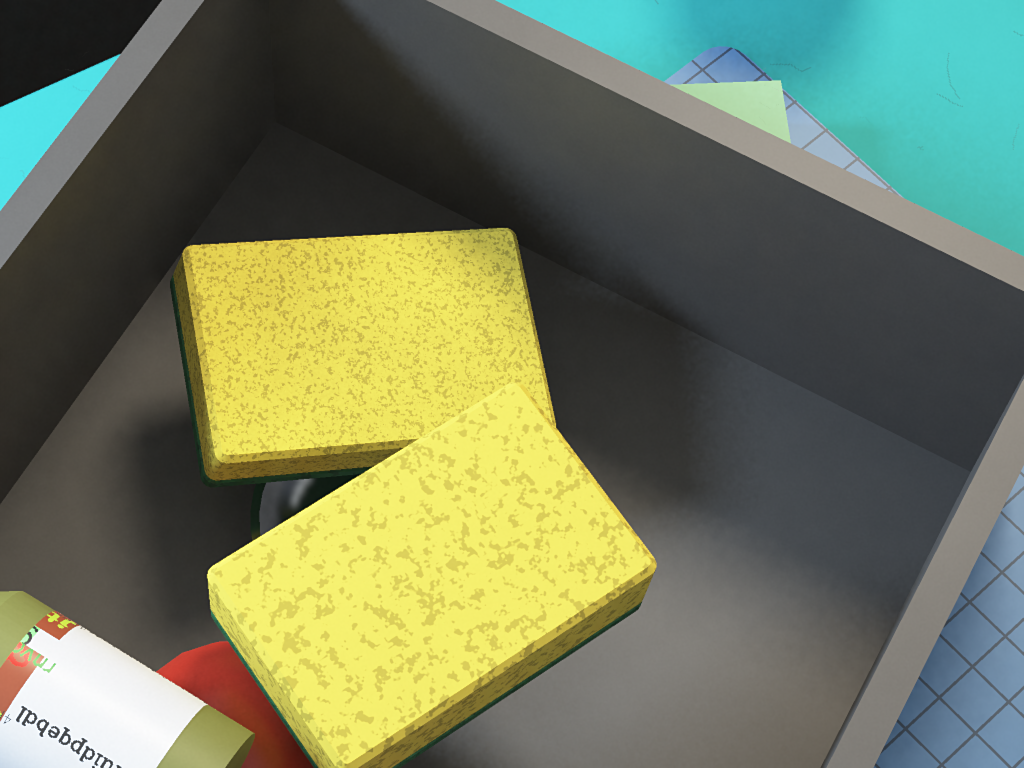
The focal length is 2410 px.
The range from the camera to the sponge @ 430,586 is 67.3 cm.
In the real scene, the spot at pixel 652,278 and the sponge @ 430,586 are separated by 19.4 cm, point to point.
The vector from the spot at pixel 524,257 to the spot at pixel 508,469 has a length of 17.9 cm.
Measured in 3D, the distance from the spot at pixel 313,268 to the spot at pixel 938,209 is 24.3 cm.
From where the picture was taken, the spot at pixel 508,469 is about 68.9 cm away.
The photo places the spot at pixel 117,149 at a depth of 74.7 cm.
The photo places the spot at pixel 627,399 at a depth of 83.1 cm.
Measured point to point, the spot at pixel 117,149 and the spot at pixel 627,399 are 19.9 cm apart.
